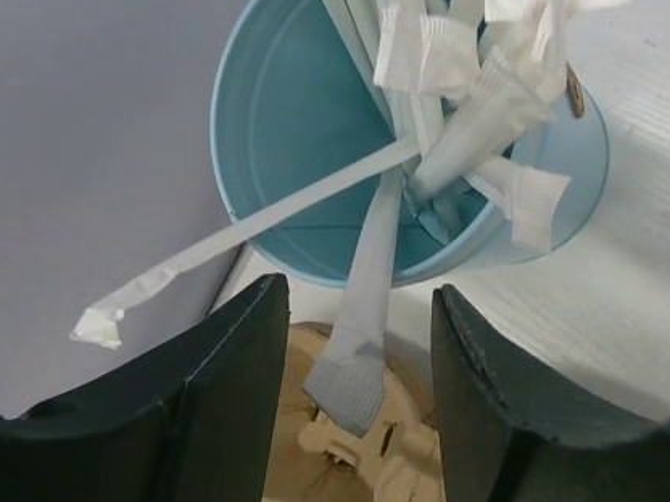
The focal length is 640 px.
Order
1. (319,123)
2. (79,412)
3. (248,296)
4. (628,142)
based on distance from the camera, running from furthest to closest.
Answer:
(628,142), (319,123), (248,296), (79,412)

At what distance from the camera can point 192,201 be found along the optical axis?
389mm

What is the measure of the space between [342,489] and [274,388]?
213 millimetres

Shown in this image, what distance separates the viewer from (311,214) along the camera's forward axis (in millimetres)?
229

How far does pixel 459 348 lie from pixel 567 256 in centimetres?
22.2

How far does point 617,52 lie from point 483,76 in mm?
215

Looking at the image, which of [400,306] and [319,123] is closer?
[319,123]

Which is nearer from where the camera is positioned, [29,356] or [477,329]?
[477,329]

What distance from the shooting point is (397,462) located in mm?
289

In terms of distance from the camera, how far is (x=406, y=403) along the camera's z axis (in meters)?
0.282

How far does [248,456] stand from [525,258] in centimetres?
22.4

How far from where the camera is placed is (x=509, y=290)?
1.040 ft

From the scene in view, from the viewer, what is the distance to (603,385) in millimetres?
294

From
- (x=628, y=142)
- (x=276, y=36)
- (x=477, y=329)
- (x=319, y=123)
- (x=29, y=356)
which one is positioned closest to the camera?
(x=477, y=329)

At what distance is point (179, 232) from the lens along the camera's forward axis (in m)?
0.396

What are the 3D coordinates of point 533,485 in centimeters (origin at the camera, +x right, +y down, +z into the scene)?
(1.5, 1.8, 4.9)

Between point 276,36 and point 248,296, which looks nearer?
point 248,296

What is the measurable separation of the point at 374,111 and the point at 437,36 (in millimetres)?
164

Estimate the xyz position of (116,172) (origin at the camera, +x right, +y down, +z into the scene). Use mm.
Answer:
(-112, -40, 331)

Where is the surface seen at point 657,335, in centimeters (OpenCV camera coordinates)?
(14.8, 3.9, 28.1)

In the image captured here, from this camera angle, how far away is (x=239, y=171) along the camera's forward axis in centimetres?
21.5

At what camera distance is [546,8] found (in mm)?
98

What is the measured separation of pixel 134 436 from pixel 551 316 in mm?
273
